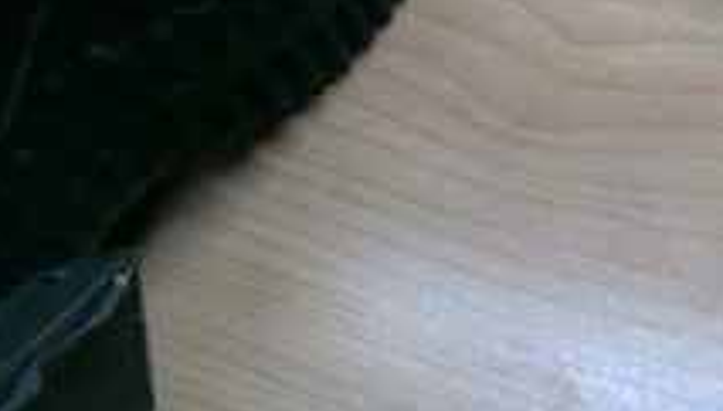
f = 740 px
Q: Estimate the camera's range to pixel (225, 276). Reply in plain English.
A: The range from the camera to pixel (225, 276) is 14.9cm.
Q: between pixel (561, 134) and pixel (483, 365) which is further from camera
Reply in plain English.
A: In terms of distance to the camera, between pixel (561, 134) and pixel (483, 365) the larger belongs to pixel (561, 134).
Q: Between pixel (432, 232) and pixel (225, 276), what's the distance? Reply in plain English.
A: In the real scene, pixel (432, 232) and pixel (225, 276) are separated by 4.2cm, point to point.
Q: Find the real distance, not the image one, between pixel (578, 293) and pixel (79, 242). Reply in plain English.
A: The actual distance between pixel (578, 293) and pixel (79, 242) is close to 8.8cm.
Q: Report the depth value at pixel (79, 242). Reply in plain English.
A: From the lens, pixel (79, 242) is about 13.4cm away.
Q: How far does the camera sit from pixel (110, 45)? Reply in plain English.
A: Pixel (110, 45) lies at roughly 12.7cm from the camera.
